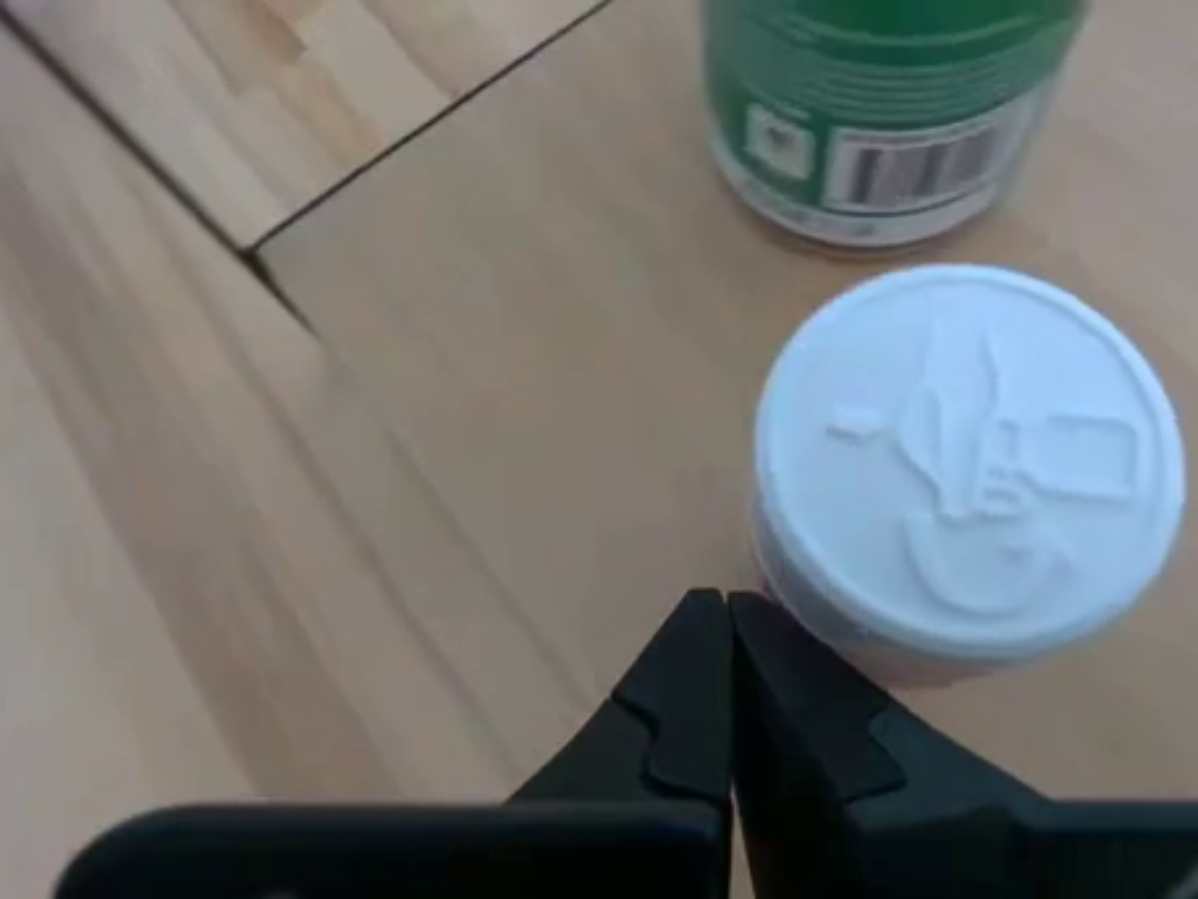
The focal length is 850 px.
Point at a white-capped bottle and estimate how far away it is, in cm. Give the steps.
Location: (968, 459)
Endpoints: (756, 484), (1184, 445)
Size in pixels = sqrt((1184 - 756)^2 + (484 - 445)^2) = 430 px
Actual size ≈ 4.6 cm
Depth = focal length * actual size / size in pixels = 850 * 4.6 / 430 = 9.1 cm
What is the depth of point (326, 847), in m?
0.035
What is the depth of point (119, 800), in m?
0.198
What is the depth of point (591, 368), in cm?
16.8
